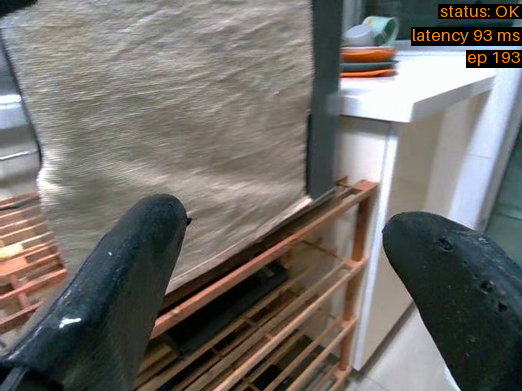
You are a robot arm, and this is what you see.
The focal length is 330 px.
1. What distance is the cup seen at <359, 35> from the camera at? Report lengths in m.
0.927 meters
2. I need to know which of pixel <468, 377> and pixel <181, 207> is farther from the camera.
Pixel <181, 207>
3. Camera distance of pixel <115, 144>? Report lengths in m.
0.272 meters
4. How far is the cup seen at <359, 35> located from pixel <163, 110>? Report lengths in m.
0.823 meters
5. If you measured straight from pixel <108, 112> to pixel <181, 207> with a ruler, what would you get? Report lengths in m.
0.199 meters
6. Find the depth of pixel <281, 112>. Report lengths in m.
0.396 meters
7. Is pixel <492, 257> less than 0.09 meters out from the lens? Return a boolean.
True
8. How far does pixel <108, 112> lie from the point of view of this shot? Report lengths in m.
0.261 meters
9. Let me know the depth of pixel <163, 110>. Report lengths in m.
0.290 meters
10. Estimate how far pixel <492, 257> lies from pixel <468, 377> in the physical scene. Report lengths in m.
0.027 meters
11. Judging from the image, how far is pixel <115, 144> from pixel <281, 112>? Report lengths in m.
0.198 meters
